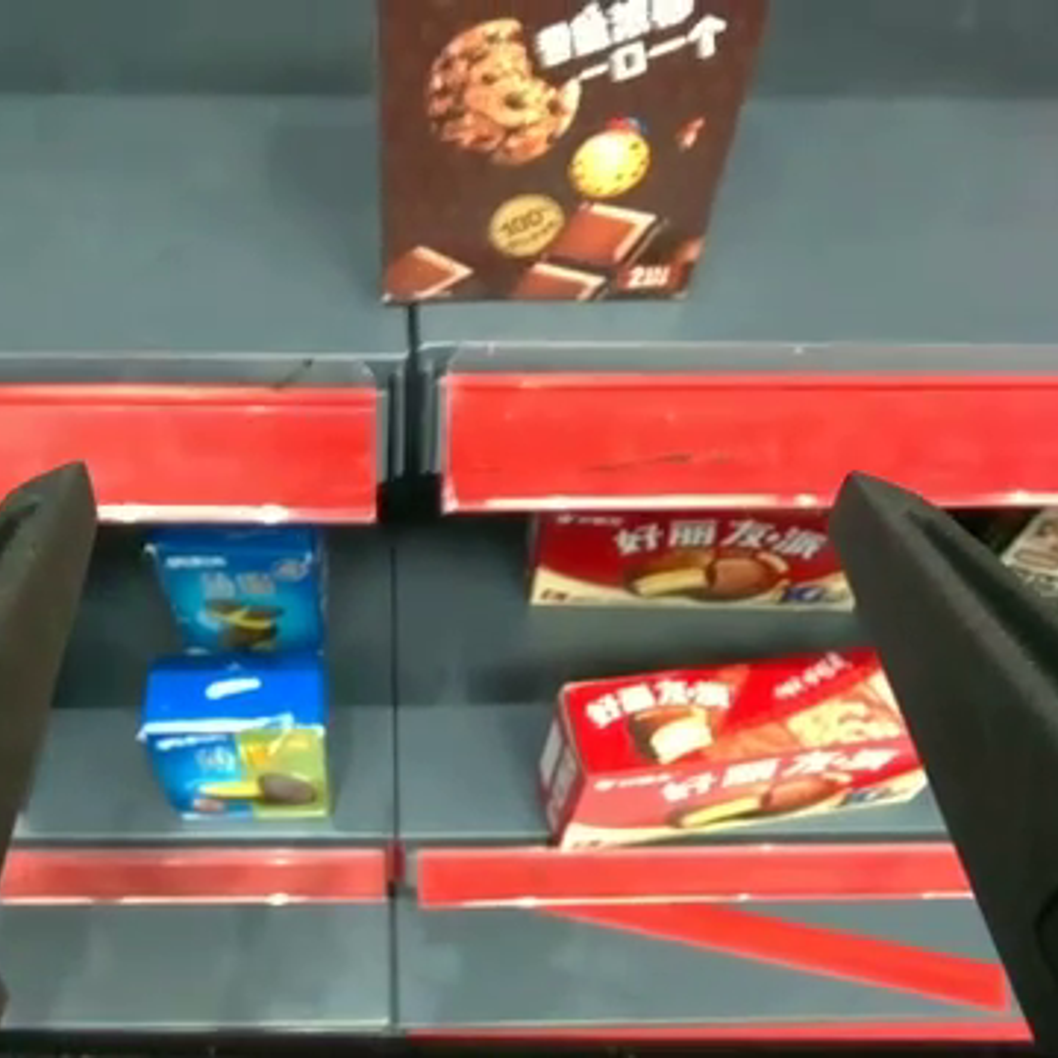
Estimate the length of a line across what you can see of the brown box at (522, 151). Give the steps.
True span ~ 9.5 cm
Edge pixels: (383, 151), (727, 151)
Apparent span = 727 - 383 = 344 px
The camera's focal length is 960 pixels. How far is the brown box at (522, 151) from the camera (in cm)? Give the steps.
Depth = focal length * true span / apparent span = 960 * 9.5 / 344 = 26.5 cm
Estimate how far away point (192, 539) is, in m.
0.573
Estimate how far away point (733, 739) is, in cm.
53.5
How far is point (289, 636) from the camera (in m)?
0.633
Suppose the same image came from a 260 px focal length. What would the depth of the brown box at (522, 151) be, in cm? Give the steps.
Depth = focal length * true span / apparent span = 260 * 9.5 / 344 = 7.2 cm
